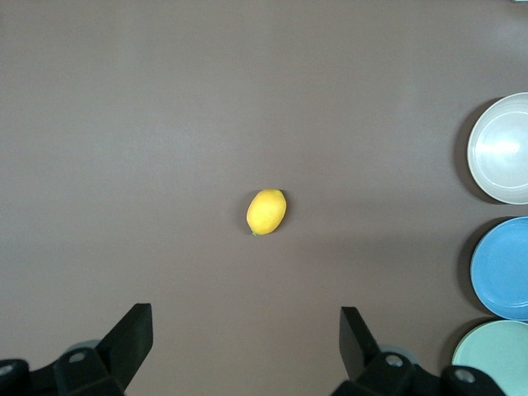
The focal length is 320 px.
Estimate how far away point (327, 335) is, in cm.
62.5
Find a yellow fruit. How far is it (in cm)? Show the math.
Location: (266, 210)
Edge pixels: (266, 189), (266, 233)
Span in the image = 233 - 189 = 44 px
True span ≈ 7.9 cm
Distance from the camera = focal length × true span / span in the image = 320 × 7.9 / 44 = 57.5 cm
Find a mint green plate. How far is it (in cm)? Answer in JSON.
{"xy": [493, 348], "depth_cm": 60.6}
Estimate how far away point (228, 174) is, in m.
0.602
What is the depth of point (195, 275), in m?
0.619
